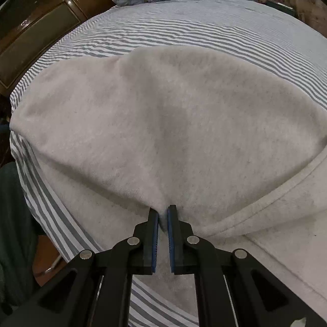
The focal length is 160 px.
Looking through the camera, the pants at pixel (176, 121) are about 14.8 centimeters away.
The pants at pixel (176, 121) and the spot at (235, 113) sit about 6.1 centimeters from each other.
Between the spot at (71, 171) and the spot at (260, 233), the nearer to the camera turns out to be the spot at (260, 233).
Along the depth axis, the spot at (86, 91) lies beyond the spot at (186, 218) by 6.8 centimeters.
